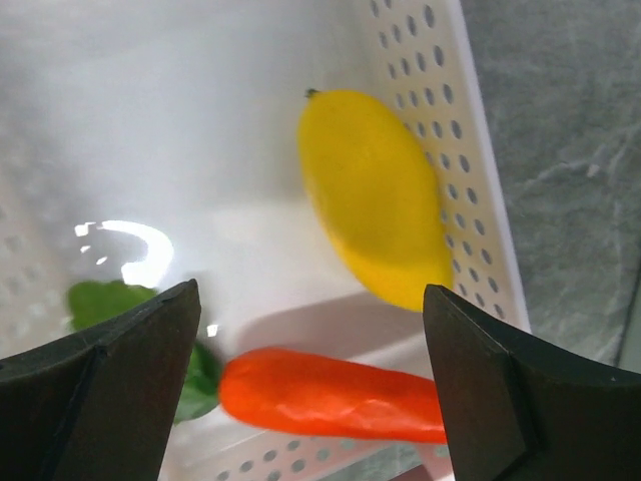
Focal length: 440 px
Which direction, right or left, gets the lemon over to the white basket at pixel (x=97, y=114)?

Left.

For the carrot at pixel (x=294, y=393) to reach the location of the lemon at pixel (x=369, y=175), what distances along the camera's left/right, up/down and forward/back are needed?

Right: 0.035 m, up: 0.104 m and back: 0.019 m.

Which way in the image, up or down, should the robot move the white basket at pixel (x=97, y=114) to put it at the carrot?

Down.

